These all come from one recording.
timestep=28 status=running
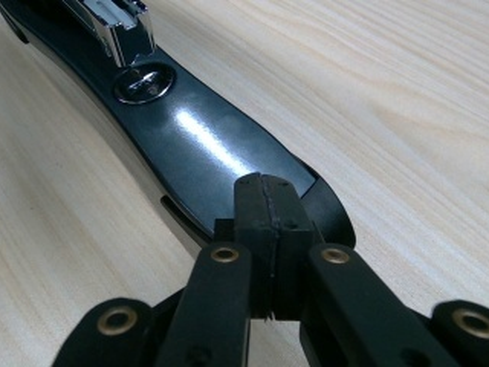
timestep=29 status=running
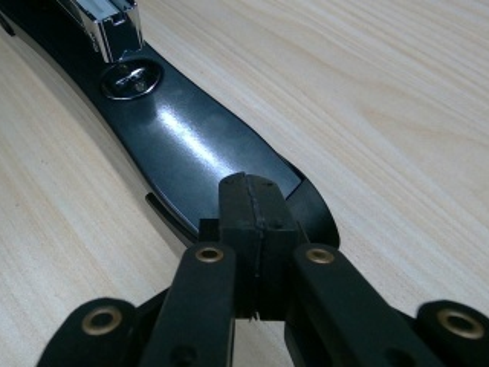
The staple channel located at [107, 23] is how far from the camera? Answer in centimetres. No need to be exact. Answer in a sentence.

The camera sees the staple channel located at [107, 23] at a depth of 12 cm.

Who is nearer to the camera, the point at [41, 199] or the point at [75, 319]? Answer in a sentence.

In this photo, of the point at [41, 199] and the point at [75, 319], the one closer to the camera is the point at [75, 319].

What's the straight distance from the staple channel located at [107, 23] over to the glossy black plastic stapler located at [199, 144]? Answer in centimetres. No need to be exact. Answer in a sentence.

The distance of the staple channel located at [107, 23] from the glossy black plastic stapler located at [199, 144] is about 5 cm.

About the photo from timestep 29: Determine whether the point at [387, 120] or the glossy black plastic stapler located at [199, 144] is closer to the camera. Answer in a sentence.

In the depth comparison of the point at [387, 120] and the glossy black plastic stapler located at [199, 144], the closer one is the glossy black plastic stapler located at [199, 144].

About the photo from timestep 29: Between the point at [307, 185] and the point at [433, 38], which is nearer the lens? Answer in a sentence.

Of the point at [433, 38] and the point at [307, 185], the camera is closer to the point at [307, 185].

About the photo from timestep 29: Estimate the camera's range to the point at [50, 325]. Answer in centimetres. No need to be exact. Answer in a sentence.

From the lens, the point at [50, 325] is about 11 cm away.

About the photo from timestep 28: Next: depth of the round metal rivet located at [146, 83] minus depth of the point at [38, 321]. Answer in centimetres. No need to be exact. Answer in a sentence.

The depth of the round metal rivet located at [146, 83] exceeds that of the point at [38, 321] by 3 cm.

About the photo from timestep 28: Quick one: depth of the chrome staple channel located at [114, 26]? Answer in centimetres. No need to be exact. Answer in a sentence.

The chrome staple channel located at [114, 26] has a depth from the camera of 12 cm.

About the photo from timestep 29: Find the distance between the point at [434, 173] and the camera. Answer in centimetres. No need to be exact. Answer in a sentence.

The point at [434, 173] appears at a camera distance of 15 cm.

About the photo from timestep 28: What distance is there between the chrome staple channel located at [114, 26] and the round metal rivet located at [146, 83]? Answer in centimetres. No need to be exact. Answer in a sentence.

The actual distance between the chrome staple channel located at [114, 26] and the round metal rivet located at [146, 83] is close to 3 cm.

